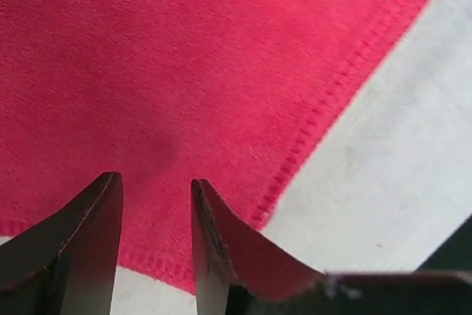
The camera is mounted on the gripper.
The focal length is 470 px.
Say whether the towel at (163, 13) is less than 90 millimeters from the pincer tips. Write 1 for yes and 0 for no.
1
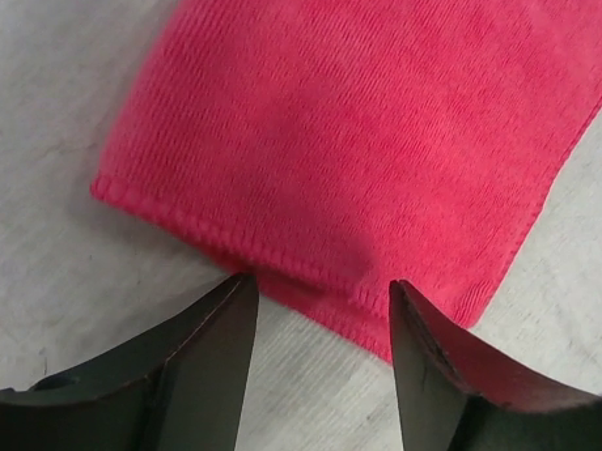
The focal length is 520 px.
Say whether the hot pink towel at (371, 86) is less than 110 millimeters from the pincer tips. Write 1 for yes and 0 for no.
1
